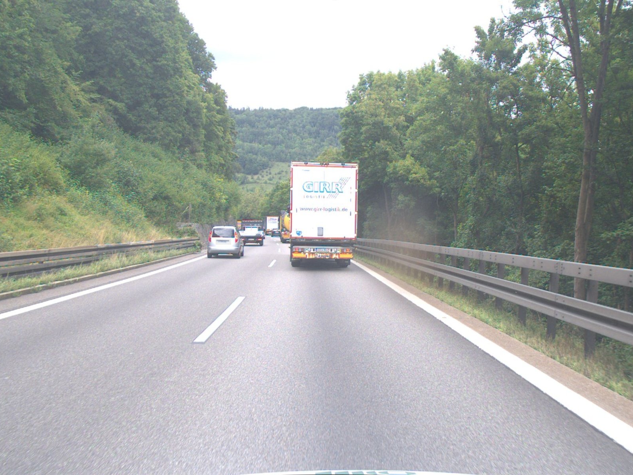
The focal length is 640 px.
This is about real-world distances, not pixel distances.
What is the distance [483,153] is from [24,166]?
19410 mm

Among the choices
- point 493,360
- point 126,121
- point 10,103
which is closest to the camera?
point 493,360

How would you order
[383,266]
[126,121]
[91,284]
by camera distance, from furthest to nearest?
[126,121]
[383,266]
[91,284]

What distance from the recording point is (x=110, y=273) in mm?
20734

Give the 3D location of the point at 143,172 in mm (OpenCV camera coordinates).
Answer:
(-11023, -3951, 40951)

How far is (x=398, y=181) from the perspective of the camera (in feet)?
162

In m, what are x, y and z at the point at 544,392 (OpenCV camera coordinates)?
(2.18, 1.41, 6.05)

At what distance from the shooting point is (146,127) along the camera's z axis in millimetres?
52211

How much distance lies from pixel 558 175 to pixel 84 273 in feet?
58.2

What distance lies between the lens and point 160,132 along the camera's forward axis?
52.1 meters

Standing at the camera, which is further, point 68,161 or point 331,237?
point 68,161

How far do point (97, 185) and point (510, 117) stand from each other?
21835mm

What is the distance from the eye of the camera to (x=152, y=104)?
173ft

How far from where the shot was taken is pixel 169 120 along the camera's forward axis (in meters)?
54.7

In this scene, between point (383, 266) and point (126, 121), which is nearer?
point (383, 266)

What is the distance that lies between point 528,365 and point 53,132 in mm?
38653

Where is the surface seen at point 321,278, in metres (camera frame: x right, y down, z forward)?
(0.16, 1.24, 20.23)

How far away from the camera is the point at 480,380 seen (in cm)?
646

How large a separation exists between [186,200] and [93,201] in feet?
36.7

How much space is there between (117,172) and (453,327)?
3336 centimetres

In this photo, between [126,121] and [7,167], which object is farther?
[126,121]

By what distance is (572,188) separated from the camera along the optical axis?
799 inches

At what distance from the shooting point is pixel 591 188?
18701mm
